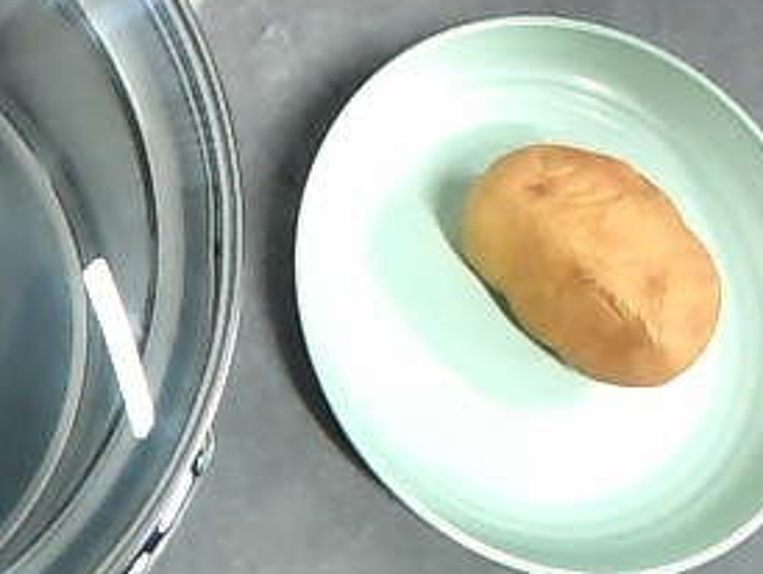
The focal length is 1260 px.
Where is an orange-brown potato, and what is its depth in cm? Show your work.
Pixel: (591, 260)
Edges: (496, 162), (695, 361)
Span in pixels = √((695 − 496)² + (361 − 162)²) = 281 px
Physical span ≈ 9.5 cm
Depth = focal length × physical span ÷ span in pixels = 1260 × 9.5 ÷ 281 = 42.6 cm
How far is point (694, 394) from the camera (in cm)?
47.0
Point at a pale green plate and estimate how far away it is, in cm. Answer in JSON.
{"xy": [396, 358], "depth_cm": 44.8}
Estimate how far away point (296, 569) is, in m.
0.424
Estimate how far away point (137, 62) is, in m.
0.308
